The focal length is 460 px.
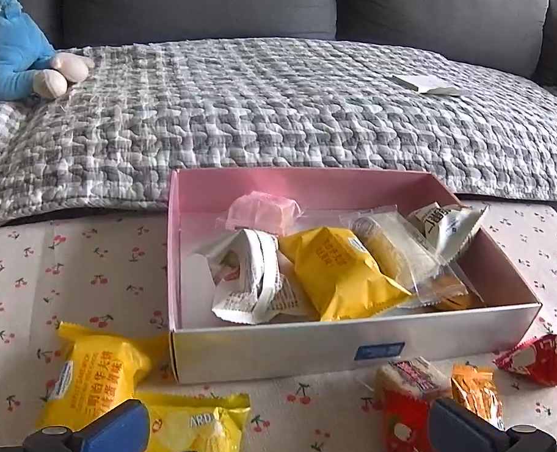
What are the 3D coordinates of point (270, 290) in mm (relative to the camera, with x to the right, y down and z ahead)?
(-5, 41, 291)

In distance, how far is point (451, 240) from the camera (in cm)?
34.3

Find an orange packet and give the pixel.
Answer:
(473, 398)

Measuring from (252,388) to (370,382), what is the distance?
0.244 ft

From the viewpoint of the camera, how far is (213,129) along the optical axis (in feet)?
1.482

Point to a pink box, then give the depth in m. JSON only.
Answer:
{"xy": [412, 346], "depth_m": 0.277}

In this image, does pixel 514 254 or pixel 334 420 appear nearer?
pixel 334 420

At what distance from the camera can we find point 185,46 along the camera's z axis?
76.4cm

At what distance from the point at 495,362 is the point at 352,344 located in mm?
120

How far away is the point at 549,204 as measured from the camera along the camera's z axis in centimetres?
54.1

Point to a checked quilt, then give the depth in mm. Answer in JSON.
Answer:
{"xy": [290, 117], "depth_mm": 482}

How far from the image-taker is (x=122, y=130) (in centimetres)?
44.2

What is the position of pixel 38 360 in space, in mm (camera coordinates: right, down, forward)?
(-162, 85, 265)

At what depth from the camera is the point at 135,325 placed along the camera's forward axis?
0.995 ft

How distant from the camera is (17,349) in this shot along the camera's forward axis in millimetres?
270

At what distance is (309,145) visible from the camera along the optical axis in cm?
46.0

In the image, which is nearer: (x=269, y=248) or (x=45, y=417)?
(x=45, y=417)

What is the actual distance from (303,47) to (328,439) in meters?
0.720

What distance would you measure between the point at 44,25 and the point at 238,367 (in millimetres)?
802

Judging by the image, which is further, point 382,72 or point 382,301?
point 382,72
